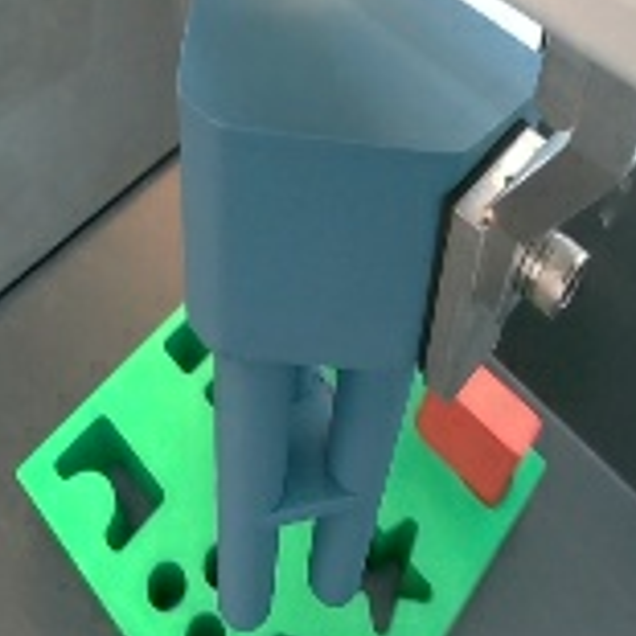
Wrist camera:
(1) Okay, the surface at (445, 568) versus the surface at (22, 363): which one's closer to the camera?
Solution: The surface at (445, 568) is closest.
(2) Okay, the surface at (322, 121) versus the surface at (166, 157): which one's closer to the camera?
Solution: The surface at (322, 121) is closest.
(3) Okay, the surface at (248, 551) versus the surface at (424, 235): which one's closer to the camera?
Solution: The surface at (424, 235) is closest.
(4) Estimate how far from the lens the surface at (260, 609) is.
Solution: Looks like 0.203 meters.
(5) Find the real distance, not the image one, between the surface at (260, 609) and the surface at (248, 551).
Solution: roughly 0.027 meters
(6) Estimate the real-world distance between the surface at (22, 363) and the surface at (445, 568).
Solution: Roughly 0.316 meters.
